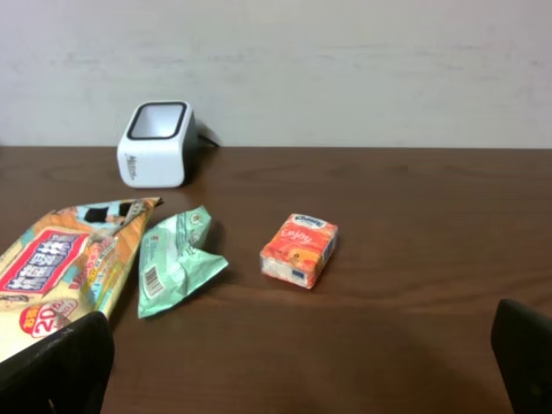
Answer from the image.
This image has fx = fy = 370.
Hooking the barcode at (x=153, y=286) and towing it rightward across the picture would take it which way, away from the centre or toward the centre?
Toward the centre.
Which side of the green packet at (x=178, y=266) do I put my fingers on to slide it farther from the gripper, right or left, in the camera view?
Right.
